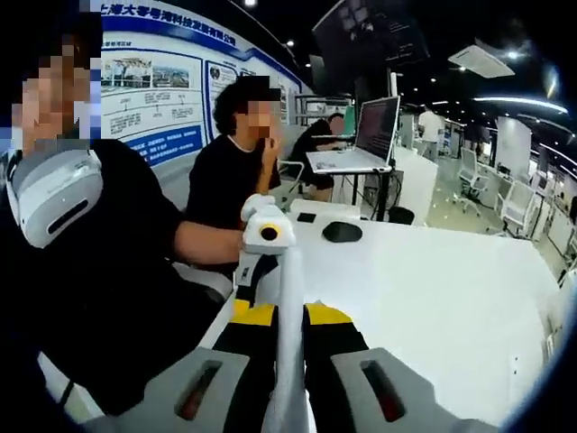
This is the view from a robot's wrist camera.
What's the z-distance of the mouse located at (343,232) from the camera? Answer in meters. 0.464 meters
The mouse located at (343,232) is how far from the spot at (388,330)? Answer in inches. 10.7 inches
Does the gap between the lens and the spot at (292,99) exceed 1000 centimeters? no
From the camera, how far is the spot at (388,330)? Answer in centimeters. 23.3 centimeters
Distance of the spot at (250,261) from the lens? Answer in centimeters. 24.8 centimeters
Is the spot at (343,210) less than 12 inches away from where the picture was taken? no
